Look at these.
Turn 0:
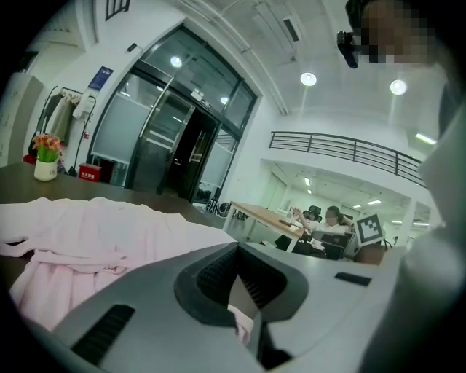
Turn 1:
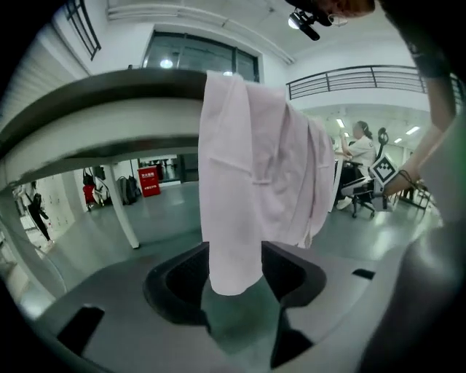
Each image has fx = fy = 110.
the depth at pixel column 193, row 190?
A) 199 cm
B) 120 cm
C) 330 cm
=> A) 199 cm
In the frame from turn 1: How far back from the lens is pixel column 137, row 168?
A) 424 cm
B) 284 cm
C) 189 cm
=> C) 189 cm
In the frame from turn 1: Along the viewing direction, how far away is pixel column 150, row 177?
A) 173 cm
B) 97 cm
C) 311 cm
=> A) 173 cm
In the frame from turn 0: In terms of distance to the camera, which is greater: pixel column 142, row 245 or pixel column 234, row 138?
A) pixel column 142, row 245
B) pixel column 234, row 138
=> B) pixel column 234, row 138
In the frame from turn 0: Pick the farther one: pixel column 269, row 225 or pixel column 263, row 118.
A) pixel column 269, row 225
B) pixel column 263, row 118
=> B) pixel column 263, row 118
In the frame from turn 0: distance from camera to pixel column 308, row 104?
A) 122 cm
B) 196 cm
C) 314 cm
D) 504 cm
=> C) 314 cm
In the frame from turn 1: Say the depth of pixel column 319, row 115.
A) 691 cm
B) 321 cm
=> B) 321 cm
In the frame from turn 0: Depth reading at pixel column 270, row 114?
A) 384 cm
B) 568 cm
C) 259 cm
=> A) 384 cm
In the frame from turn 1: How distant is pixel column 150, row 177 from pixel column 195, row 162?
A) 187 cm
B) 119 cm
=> B) 119 cm
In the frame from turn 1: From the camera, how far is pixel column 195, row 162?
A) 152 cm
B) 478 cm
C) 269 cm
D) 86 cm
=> C) 269 cm
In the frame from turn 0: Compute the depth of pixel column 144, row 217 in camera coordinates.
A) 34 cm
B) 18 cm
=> A) 34 cm
